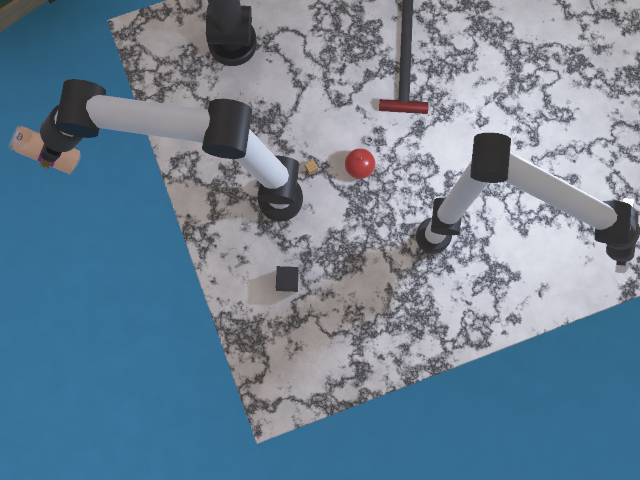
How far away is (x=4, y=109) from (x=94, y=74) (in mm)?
290

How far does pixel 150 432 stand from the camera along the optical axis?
245.3cm

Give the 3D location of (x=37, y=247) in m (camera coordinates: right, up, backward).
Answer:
(-0.829, -0.022, -2.557)

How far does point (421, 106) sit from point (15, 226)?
1305 mm

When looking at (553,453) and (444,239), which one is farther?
(553,453)

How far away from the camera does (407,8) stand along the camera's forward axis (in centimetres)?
201.4

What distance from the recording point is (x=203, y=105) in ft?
6.502

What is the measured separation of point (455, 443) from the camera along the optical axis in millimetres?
2462

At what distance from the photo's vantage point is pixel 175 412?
2.466 m

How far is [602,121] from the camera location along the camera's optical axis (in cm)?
199.2

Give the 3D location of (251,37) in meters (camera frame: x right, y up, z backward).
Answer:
(-0.156, 0.461, -1.981)

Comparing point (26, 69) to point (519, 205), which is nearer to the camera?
point (519, 205)

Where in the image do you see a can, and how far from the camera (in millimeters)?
(35, 145), 1738 millimeters

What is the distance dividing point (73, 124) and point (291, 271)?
0.568m

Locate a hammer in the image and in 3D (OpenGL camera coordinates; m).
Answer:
(405, 70), at (0.194, 0.386, -1.982)

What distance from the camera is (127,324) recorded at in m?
2.515

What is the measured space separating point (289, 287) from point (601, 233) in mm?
663

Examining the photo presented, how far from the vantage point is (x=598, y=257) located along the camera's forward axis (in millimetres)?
1925

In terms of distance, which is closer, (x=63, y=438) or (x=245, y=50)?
(x=245, y=50)
